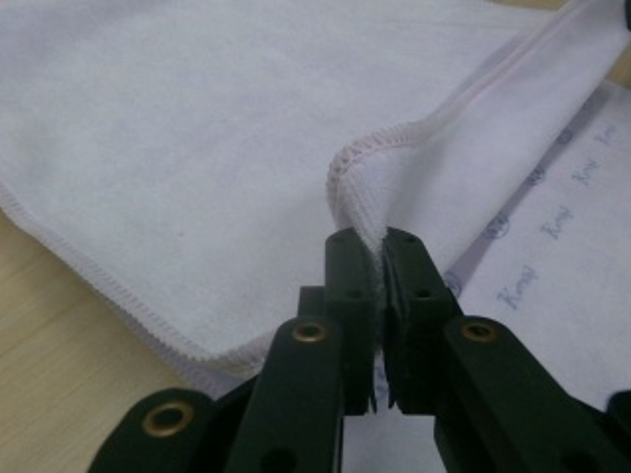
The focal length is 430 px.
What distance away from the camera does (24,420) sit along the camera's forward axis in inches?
5.55

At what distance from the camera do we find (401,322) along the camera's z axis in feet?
0.253

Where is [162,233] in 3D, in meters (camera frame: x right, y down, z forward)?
(-0.066, -0.001, 0.189)

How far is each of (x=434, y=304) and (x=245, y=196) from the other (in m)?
0.144

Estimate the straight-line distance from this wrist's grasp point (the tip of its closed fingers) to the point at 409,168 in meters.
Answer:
0.049

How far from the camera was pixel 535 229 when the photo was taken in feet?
0.685

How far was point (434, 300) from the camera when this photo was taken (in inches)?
2.96

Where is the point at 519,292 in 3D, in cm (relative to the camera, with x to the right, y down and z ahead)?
(8.8, 2.4, 18.1)

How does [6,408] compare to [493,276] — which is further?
[493,276]

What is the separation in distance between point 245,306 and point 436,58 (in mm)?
237

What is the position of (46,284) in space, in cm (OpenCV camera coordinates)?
(-10.6, 1.9, 17.1)

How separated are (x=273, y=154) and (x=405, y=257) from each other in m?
0.147

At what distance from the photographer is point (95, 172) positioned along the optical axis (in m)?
0.205

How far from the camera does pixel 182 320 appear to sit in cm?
16.0

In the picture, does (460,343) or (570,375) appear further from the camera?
(570,375)

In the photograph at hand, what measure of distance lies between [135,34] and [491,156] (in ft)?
0.751

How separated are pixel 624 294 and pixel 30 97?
0.312 meters

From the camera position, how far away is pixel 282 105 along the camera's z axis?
0.251m

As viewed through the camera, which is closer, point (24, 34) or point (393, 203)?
point (393, 203)

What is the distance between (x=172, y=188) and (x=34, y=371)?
0.093 m

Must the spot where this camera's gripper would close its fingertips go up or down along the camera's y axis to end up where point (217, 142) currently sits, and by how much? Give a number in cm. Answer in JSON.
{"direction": "up", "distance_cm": 5.7}

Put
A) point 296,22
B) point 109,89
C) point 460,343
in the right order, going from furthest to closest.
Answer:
point 296,22
point 109,89
point 460,343

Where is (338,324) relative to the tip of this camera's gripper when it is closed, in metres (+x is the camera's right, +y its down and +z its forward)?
(-0.010, 0.007, -0.041)

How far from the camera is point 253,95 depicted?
0.830 ft

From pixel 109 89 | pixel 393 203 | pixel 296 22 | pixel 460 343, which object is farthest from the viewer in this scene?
pixel 296 22

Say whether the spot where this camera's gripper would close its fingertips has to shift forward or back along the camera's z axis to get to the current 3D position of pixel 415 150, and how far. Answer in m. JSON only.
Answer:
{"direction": "forward", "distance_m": 0.039}

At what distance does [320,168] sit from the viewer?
22.0 centimetres
